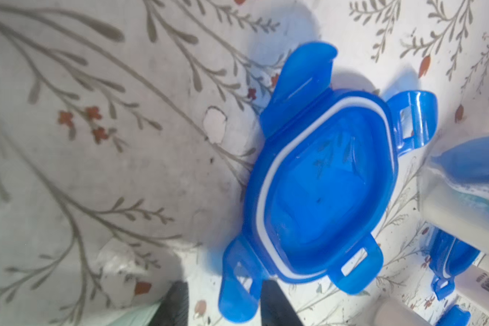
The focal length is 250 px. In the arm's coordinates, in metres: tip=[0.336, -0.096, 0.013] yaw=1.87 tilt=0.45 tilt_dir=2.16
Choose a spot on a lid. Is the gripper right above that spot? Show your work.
Lid: at (453, 321)
Going straight down, the gripper lands at: (227, 285)
Offset right in the image ≈ 0.251 m
Offset up in the image ≈ -0.155 m
Image right, in the arm's axes = (cos(yaw), sin(yaw)) = (cos(1.87), sin(1.87)) = (-0.295, 0.956)
Image up, in the arm's axes = (-sin(yaw), cos(yaw)) = (-0.956, -0.295)
Move = offset right * image right + offset up * image up = 0.251 * (-0.295, 0.956) + (-0.155) * (-0.956, -0.295) = (0.074, 0.286) m
Target = tip + move = (0.336, -0.096) + (0.074, 0.286) = (0.410, 0.190) m
Length of the move = sqrt(0.074^2 + 0.286^2) = 0.295 m
Lined up (within 0.02 m)? 0.295 >= 0.02, so no
